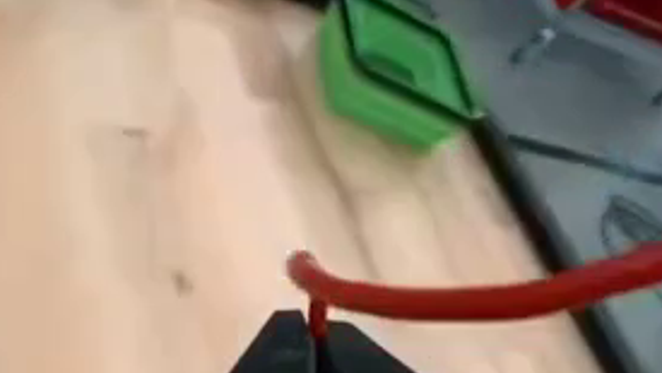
- Camera-to-point 8,152 range? Reply in plain English.
- I'd estimate 35.7cm.
- Which is farther away in this picture, point 188,155 or point 562,326? Reply in plain English.
- point 562,326
- In this picture, how far from the camera is point 273,251? Reply in plain English.
- It's about 42.8cm away.
- the depth at point 217,184? Reply in plain English.
- I'd say 43.5cm.
